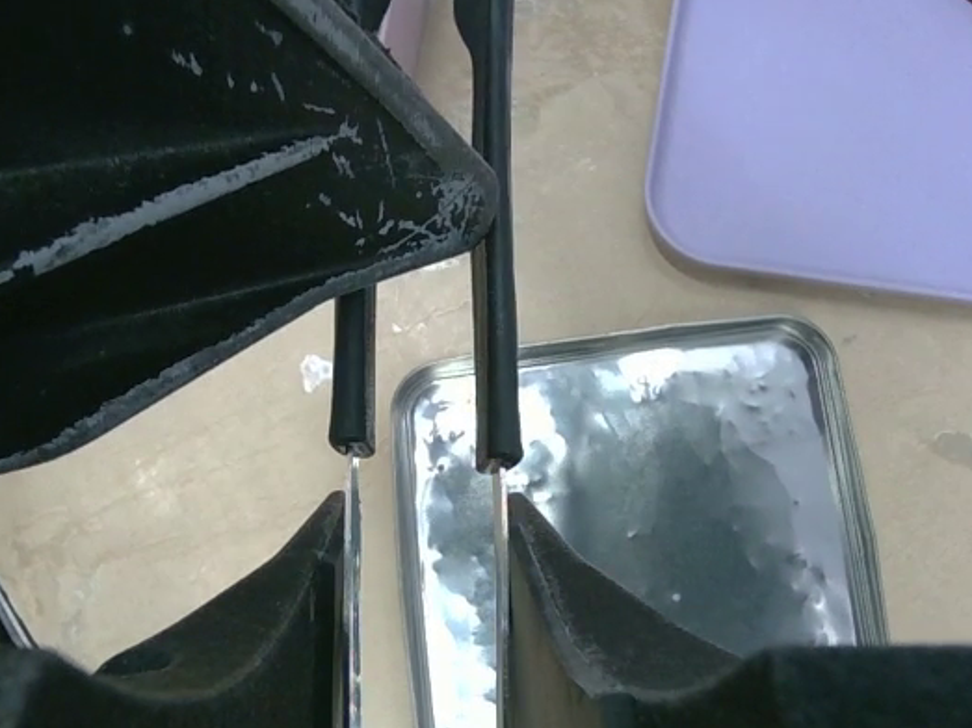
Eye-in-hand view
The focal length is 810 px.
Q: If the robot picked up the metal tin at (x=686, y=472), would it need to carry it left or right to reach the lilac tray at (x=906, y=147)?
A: right
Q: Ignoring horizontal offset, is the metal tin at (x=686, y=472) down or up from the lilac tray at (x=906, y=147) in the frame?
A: down
